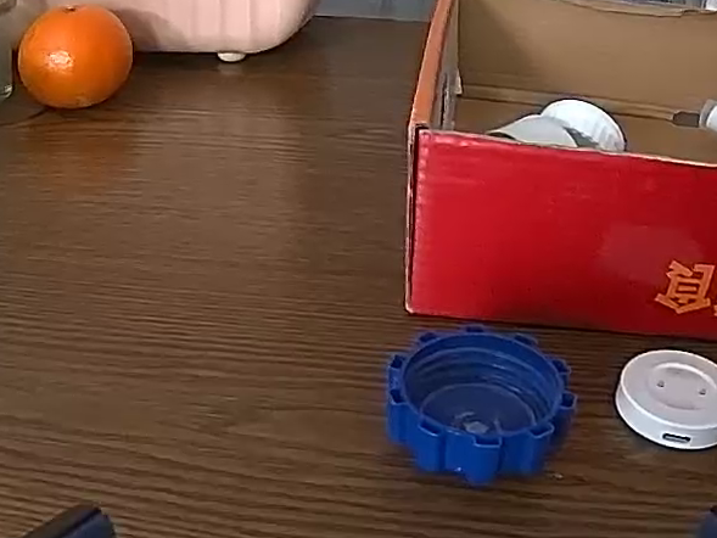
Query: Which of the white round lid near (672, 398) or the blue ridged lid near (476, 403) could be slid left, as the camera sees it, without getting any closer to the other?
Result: The blue ridged lid.
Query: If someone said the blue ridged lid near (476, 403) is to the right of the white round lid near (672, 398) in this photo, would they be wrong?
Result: Yes.
